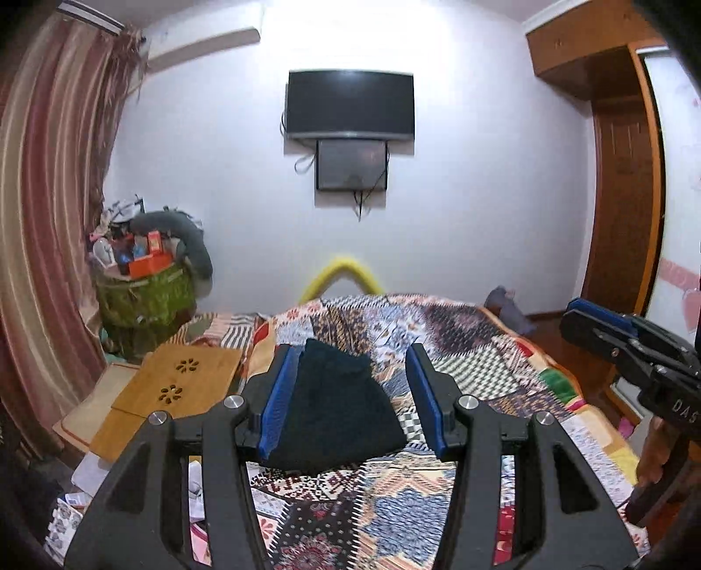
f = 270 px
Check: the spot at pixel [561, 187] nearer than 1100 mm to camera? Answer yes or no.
No
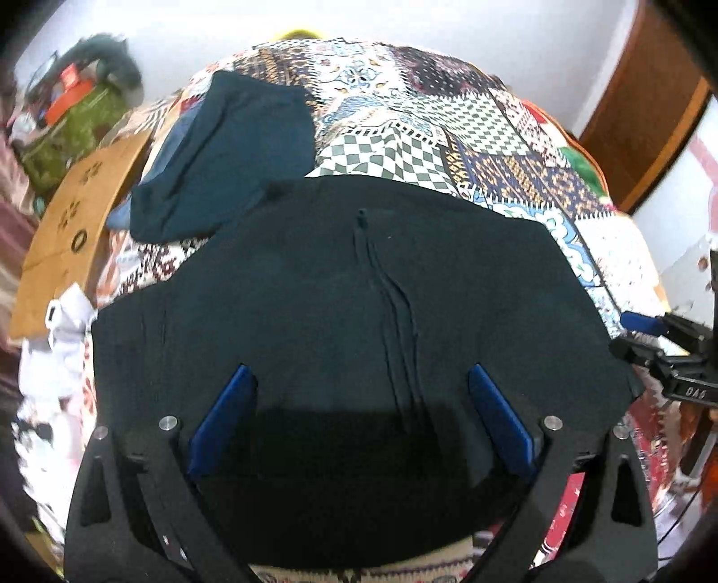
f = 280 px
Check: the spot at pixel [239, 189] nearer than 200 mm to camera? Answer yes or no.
No
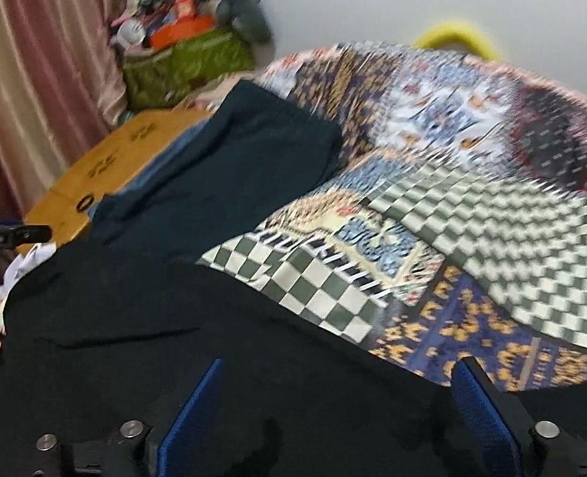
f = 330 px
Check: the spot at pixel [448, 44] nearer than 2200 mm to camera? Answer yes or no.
Yes
